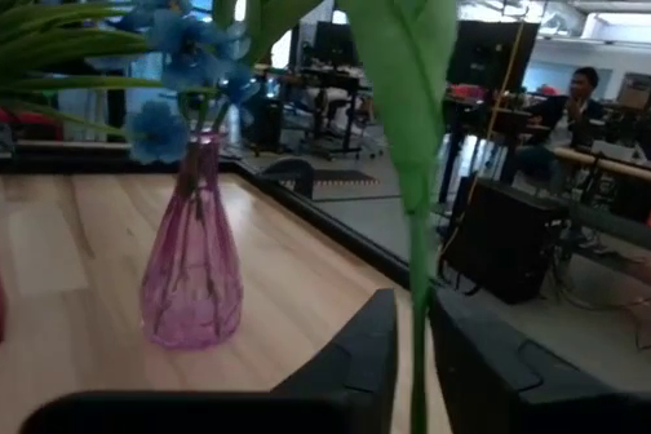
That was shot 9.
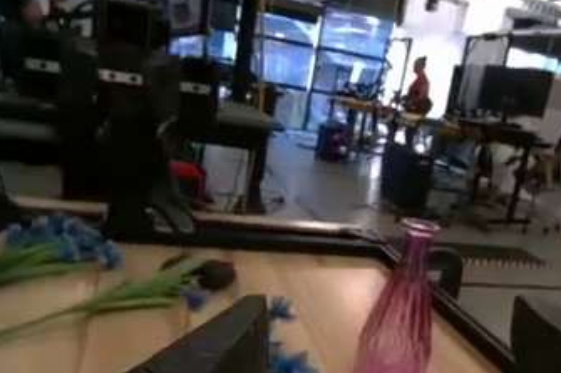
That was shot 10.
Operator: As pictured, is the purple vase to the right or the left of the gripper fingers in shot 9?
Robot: Left
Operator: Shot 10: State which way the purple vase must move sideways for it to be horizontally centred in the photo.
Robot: Left
